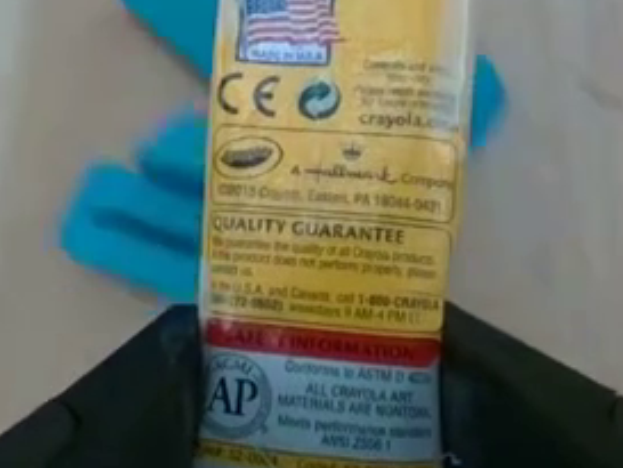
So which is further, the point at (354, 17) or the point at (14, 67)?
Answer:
the point at (14, 67)
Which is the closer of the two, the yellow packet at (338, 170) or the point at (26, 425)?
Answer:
the point at (26, 425)
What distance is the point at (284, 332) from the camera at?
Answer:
around 9.6 cm
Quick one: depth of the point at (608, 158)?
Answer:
around 16.6 cm
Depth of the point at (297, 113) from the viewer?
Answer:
around 9.6 cm
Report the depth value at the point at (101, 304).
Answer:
around 15.8 cm
